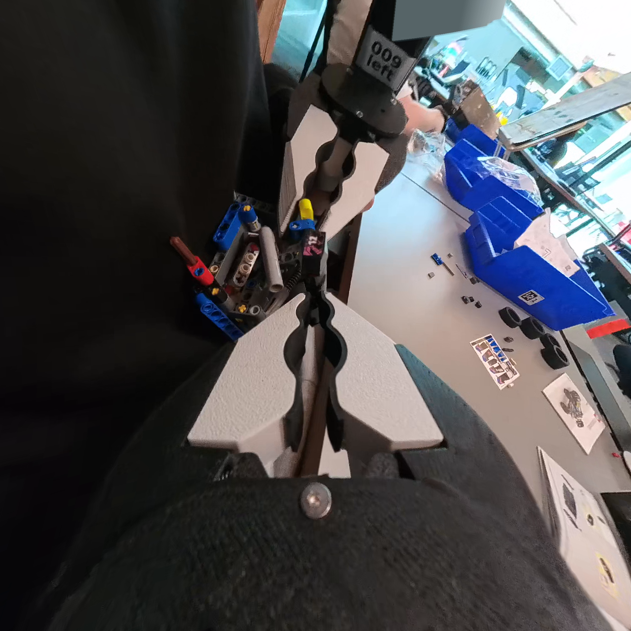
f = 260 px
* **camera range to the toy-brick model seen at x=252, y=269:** 155 mm
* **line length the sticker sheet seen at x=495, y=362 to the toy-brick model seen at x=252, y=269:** 434 mm
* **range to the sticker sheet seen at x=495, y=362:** 424 mm
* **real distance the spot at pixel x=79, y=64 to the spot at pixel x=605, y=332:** 3774 mm
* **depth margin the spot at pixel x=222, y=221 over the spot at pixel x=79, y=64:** 81 mm
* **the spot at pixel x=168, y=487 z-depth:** 55 mm
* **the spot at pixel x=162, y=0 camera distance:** 96 mm
